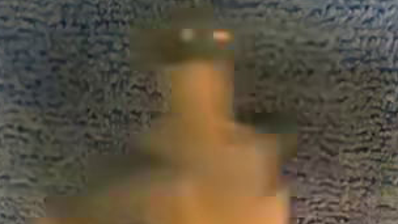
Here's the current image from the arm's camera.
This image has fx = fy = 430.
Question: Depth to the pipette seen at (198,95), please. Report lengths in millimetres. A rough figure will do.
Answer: ~112 mm

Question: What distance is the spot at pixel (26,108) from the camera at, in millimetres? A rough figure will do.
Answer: ~125 mm

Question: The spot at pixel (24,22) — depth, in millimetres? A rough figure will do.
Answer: ~116 mm

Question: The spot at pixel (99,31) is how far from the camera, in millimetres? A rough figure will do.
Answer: ~113 mm

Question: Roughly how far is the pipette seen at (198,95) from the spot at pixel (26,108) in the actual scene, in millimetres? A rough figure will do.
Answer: ~50 mm

